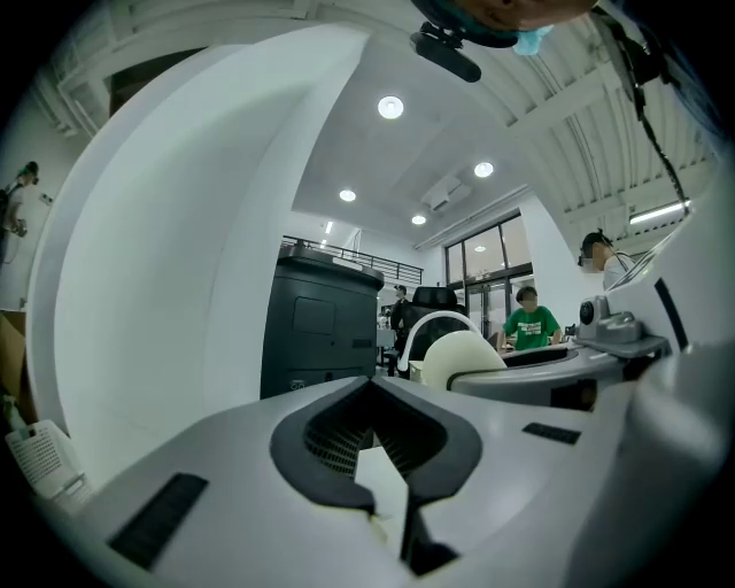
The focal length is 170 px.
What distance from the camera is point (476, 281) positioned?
16.643ft

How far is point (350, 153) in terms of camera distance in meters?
3.669

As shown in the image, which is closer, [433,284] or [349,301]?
[349,301]

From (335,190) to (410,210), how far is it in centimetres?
249.5

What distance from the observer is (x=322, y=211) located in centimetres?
550.7

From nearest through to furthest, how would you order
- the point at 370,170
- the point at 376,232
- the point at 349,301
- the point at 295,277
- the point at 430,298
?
the point at 295,277 < the point at 349,301 < the point at 430,298 < the point at 370,170 < the point at 376,232

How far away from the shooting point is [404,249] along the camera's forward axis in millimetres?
6751

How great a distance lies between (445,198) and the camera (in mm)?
4195

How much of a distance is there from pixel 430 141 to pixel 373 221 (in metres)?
3.158

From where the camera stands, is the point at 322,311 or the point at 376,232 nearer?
the point at 322,311

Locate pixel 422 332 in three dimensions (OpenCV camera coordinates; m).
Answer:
(0.392, 0.281, 1.221)

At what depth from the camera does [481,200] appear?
4.394 m

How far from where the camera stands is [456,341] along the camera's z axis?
0.113 m

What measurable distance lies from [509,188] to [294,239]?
6.819 m

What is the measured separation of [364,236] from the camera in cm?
609.9

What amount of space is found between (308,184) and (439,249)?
16.802 ft

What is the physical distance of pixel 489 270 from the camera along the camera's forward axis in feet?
15.368

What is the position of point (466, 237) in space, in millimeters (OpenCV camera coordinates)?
(3445, -2011, 5439)

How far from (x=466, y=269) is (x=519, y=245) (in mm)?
1887

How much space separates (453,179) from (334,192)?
3459mm

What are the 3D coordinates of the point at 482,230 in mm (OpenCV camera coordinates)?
(3744, -2105, 4883)

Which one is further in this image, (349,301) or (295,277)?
(349,301)

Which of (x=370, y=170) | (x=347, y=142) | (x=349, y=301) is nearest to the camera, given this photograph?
(x=349, y=301)
